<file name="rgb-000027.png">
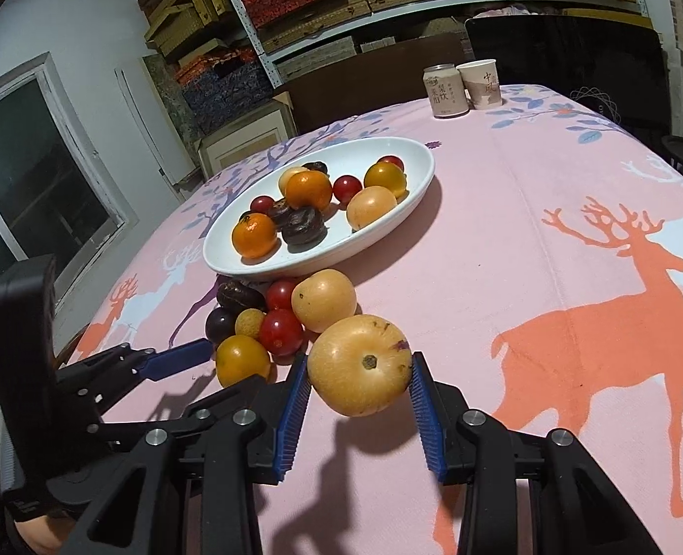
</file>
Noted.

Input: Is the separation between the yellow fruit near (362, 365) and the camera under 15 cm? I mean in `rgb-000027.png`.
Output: yes
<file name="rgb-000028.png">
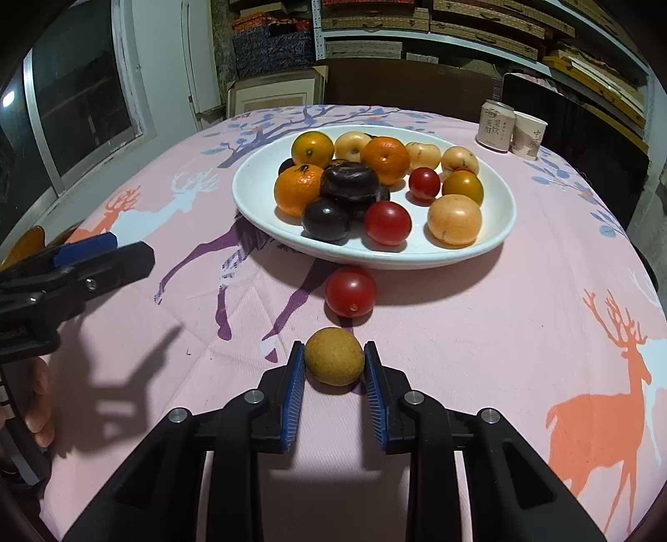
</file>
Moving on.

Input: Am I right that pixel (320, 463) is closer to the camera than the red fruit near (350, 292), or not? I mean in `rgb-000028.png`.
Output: yes
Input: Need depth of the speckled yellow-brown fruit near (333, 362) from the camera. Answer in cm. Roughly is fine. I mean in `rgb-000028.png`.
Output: The depth is 11 cm.
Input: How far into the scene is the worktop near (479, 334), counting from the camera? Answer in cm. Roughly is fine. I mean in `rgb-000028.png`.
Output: Close to 14 cm.
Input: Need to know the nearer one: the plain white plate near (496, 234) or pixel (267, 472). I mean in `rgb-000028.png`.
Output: Pixel (267, 472), it seems.
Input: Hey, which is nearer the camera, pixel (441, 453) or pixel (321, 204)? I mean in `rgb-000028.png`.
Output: Closer: pixel (441, 453)
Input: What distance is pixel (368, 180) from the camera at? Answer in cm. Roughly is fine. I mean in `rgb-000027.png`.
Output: I'd estimate 26 cm.
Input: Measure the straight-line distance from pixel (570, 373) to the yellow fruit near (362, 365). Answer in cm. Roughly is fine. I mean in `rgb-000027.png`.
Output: I'd say 11 cm.
